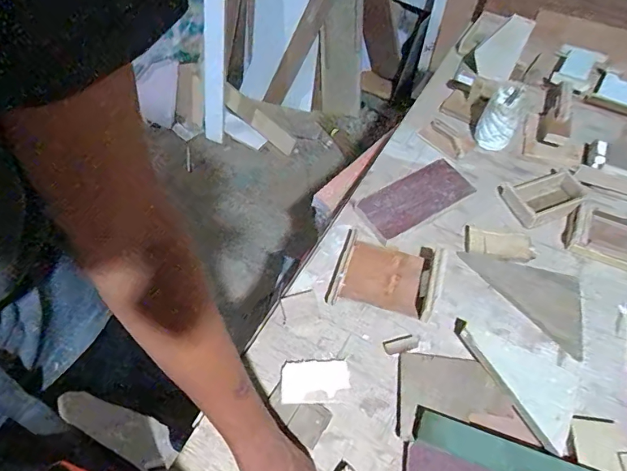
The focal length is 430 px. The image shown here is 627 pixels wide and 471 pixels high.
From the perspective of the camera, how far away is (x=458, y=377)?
57.6cm

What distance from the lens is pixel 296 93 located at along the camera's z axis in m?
2.003

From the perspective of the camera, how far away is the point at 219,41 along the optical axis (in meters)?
1.822

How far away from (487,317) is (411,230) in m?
0.188

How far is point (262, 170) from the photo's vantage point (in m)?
1.862

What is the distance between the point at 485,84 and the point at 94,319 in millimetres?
784

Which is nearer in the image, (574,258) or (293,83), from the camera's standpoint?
(574,258)

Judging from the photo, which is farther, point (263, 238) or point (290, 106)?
point (290, 106)

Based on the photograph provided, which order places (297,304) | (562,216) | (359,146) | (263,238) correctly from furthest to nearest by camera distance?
(359,146) → (263,238) → (562,216) → (297,304)

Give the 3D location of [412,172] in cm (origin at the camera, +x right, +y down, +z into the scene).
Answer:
(18.2, -11.6, 78.8)

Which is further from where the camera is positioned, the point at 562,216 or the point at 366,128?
the point at 366,128

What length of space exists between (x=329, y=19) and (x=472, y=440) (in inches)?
70.40

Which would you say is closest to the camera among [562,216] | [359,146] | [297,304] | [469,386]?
[469,386]

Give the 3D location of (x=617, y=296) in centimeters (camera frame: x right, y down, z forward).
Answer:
(45.6, 9.2, 64.5)

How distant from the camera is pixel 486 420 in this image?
0.544 metres

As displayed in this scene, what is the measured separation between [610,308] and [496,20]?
0.720 metres

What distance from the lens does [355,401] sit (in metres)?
0.573

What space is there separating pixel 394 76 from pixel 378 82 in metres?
0.072

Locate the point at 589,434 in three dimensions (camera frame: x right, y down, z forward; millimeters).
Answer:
(341, 245, 529)

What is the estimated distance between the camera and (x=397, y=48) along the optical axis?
1.963 metres

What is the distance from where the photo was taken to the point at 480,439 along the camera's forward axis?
1.681ft

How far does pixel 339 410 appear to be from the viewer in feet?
1.834

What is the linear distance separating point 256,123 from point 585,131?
1351mm
